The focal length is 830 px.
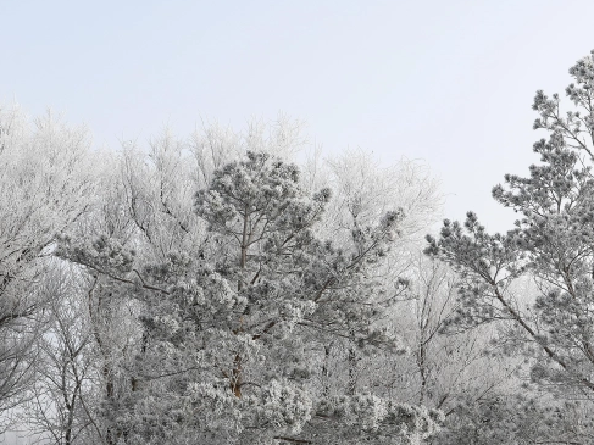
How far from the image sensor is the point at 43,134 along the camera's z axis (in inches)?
683

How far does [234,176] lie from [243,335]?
180cm

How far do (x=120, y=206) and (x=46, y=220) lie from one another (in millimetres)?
2523

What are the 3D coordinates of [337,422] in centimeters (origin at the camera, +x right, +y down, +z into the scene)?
(43, 221, 906)

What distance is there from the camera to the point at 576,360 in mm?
10330

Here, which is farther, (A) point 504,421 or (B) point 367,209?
(B) point 367,209

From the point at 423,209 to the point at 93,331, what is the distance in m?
8.32

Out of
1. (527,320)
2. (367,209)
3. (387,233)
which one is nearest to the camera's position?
(387,233)

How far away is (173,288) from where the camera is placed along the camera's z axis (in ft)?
30.6

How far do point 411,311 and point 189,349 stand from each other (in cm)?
1174

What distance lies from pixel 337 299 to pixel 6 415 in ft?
32.8

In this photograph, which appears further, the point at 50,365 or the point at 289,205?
the point at 50,365

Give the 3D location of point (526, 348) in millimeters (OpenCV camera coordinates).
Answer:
(2970, 1647, 10929)

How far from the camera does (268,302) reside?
31.2 ft

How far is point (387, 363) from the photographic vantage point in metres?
18.8

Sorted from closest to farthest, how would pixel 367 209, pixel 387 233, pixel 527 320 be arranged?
pixel 387 233 < pixel 527 320 < pixel 367 209

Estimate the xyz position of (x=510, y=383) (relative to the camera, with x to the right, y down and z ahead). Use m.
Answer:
(5.24, 3.99, 20.65)

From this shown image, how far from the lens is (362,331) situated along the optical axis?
9.81 m

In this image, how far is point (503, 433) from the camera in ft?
35.0

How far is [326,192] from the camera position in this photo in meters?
9.60

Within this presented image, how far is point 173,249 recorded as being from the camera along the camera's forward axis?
55.0 feet

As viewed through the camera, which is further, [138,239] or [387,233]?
[138,239]

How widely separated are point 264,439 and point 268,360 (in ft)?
4.08
